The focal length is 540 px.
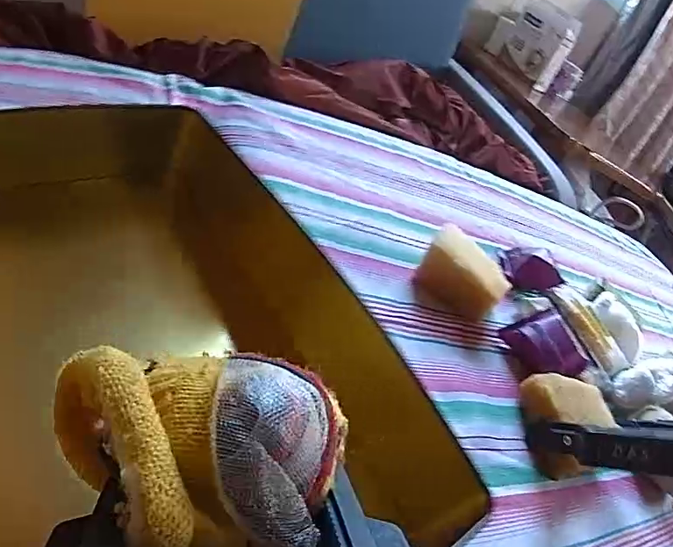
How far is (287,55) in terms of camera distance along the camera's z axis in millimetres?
978

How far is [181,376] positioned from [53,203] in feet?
0.74

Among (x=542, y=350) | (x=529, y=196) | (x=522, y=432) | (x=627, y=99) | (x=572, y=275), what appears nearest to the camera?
(x=522, y=432)

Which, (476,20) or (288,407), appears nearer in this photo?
(288,407)

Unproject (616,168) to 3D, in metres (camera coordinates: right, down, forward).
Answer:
(0.691, -0.265, 1.177)

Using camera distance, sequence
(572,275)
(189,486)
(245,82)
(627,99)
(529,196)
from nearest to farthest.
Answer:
(189,486), (245,82), (572,275), (529,196), (627,99)

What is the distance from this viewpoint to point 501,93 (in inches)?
48.77

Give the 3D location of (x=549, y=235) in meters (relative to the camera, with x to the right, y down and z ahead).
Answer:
(0.257, -0.049, 0.611)

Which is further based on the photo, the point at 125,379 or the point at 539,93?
the point at 539,93

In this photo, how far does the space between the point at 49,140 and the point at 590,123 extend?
1.65 metres

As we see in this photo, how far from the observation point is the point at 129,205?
29.7 centimetres

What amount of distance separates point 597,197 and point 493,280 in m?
1.11

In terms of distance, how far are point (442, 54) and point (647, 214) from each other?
112.8 cm

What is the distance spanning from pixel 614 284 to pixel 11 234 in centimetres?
65.2

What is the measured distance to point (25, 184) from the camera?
0.881 ft

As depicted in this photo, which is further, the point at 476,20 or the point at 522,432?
the point at 476,20

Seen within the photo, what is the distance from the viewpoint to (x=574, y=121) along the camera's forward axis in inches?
51.32

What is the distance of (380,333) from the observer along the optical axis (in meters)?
0.23

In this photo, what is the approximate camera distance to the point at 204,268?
11.29 inches

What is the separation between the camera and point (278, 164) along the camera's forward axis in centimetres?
41.1

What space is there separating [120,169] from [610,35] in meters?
1.83

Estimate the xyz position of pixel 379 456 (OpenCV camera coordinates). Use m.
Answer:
(0.022, 0.082, 0.237)

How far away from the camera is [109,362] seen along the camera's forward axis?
0.10m
